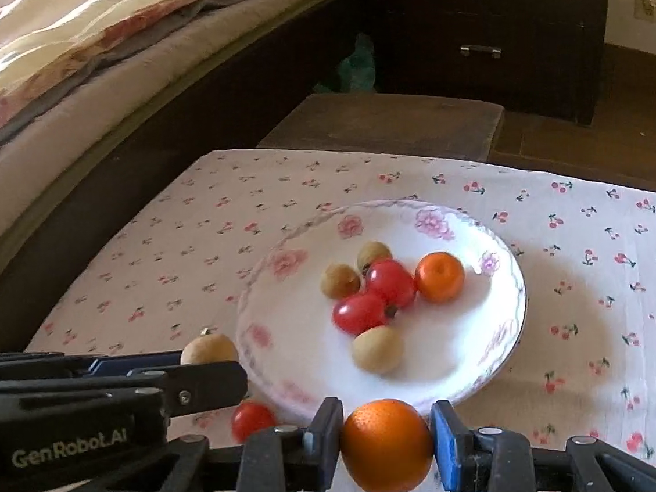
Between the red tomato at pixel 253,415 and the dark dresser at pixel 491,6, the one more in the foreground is the red tomato.
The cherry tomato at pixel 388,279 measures 1.0 inches across.
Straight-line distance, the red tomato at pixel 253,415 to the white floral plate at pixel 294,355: 2.1 inches.
